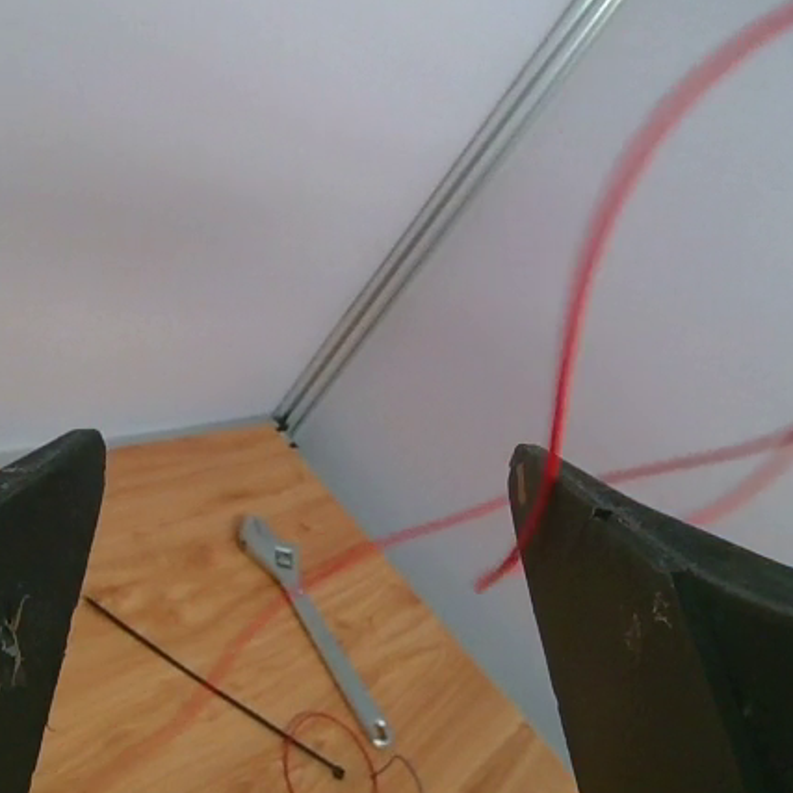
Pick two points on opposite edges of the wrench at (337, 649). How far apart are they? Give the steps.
Physical size ≈ 23.9 cm
Edges: (249, 517), (393, 733)
Apparent size = √((393 - 249)² + (733 - 517)²) = 260 px
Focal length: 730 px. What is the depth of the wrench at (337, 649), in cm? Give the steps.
Depth = focal length × physical size / apparent size = 730 × 23.9 / 260 = 67.1 cm
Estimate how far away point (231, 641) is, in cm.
61.9
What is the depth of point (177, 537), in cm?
68.1
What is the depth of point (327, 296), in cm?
86.2
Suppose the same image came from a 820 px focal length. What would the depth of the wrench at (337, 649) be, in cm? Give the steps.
Depth = focal length × physical size / apparent size = 820 × 23.9 / 260 = 75.4 cm
